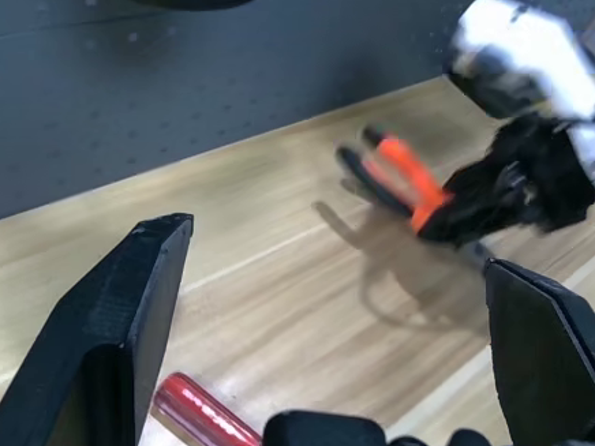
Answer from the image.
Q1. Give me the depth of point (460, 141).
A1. 494 mm.

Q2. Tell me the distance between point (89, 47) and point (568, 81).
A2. 244 mm.

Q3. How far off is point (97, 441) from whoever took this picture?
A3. 84 mm.

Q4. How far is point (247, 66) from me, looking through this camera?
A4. 375 mm.

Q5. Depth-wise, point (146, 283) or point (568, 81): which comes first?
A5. Point (146, 283).

